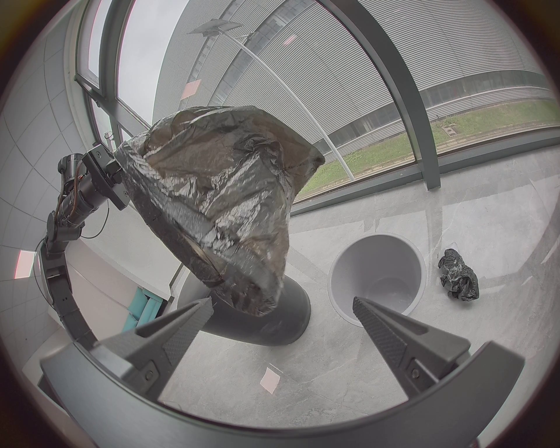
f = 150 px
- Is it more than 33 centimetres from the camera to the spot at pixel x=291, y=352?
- yes
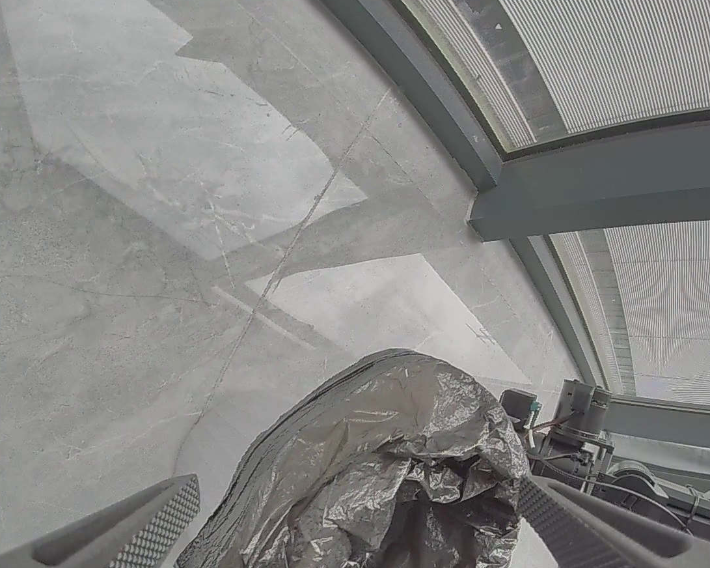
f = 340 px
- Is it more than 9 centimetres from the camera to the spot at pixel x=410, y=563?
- yes
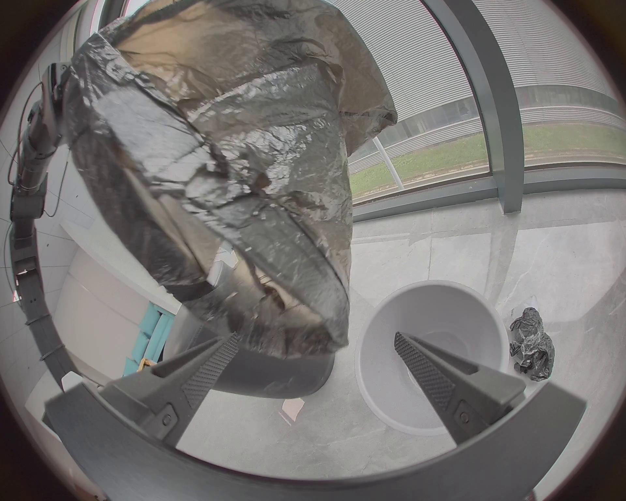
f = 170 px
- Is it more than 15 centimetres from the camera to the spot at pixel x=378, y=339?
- yes
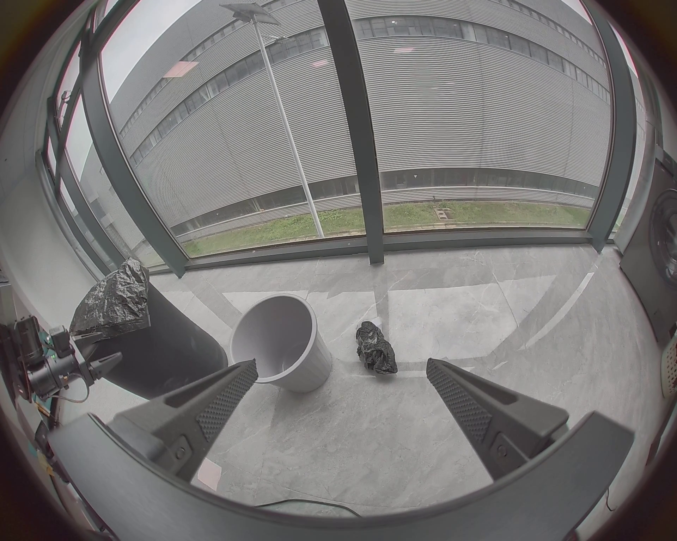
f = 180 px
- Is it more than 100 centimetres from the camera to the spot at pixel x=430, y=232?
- no
